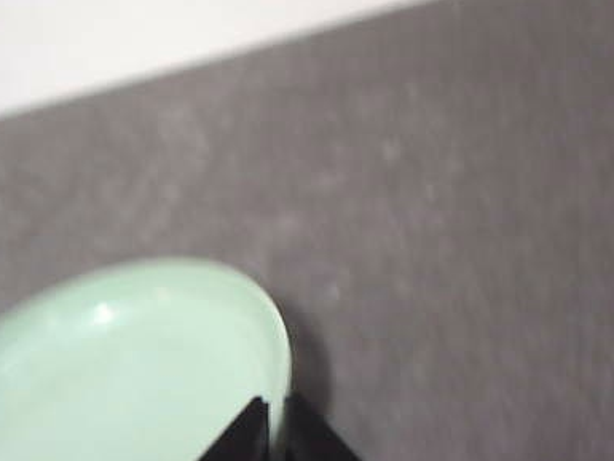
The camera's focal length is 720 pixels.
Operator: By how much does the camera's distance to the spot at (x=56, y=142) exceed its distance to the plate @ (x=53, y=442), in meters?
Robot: 0.340 metres
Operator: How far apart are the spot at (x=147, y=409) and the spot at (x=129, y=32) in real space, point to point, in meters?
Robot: 0.485 metres
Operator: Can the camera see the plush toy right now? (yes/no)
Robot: no
